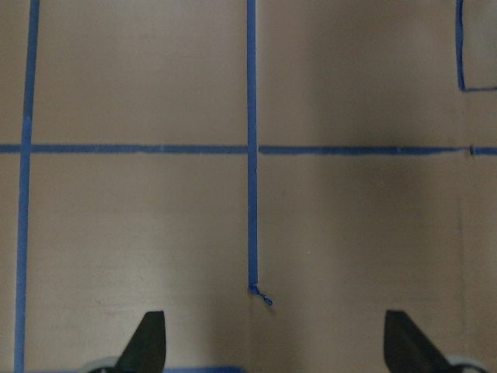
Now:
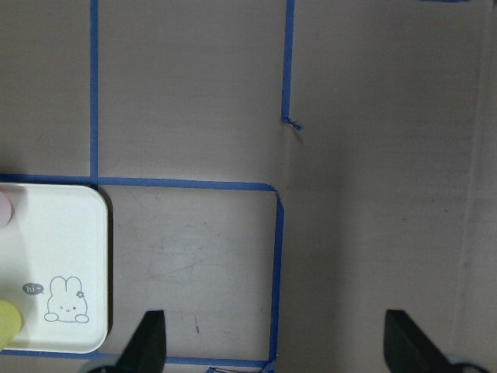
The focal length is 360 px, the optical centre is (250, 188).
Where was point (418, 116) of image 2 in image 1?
[401, 276]
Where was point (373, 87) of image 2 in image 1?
[349, 247]
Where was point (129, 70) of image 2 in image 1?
[66, 241]
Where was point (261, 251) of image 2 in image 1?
out of view
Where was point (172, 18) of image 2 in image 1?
[119, 180]
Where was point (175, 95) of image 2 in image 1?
[122, 267]
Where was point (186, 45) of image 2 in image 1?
[136, 210]
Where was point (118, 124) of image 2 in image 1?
[51, 306]
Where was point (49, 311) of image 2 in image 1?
out of view
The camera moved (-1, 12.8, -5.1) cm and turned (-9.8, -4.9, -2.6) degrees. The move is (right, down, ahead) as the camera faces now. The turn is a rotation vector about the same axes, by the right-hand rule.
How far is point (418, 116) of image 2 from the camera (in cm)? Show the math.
Match in image 1: (401, 276)
Lens distortion: small
Corrected for the turn = (401, 276) rotated by (9.8, 4.9, 2.6) degrees = (431, 222)
Disparity in y = 222 - 116 = 106 px
Pixels from centre = 222 - 188 = 34 px
Depth = (focal length × move down - pixels from centre × move ahead) / disparity = (360 × 12.8 - 34 × (-5.1)) / 106 = (4608 - (-173.4)) / 106 = 4781.4 / 106 = 45.1 cm
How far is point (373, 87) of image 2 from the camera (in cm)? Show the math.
Match in image 1: (349, 247)
Lens distortion: small
Corrected for the turn = (349, 247) rotated by (9.8, 4.9, 2.6) degrees = (380, 191)
Disparity in y = 191 - 87 = 104 px
Pixels from centre = 191 - 188 = 3 px
Depth = (focal length × move down - pixels from centre × move ahead) / disparity = (360 × 12.8 - 3 × (-5.1)) / 104 = (4608 - (-15.3)) / 104 = 4623.3 / 104 = 44.5 cm
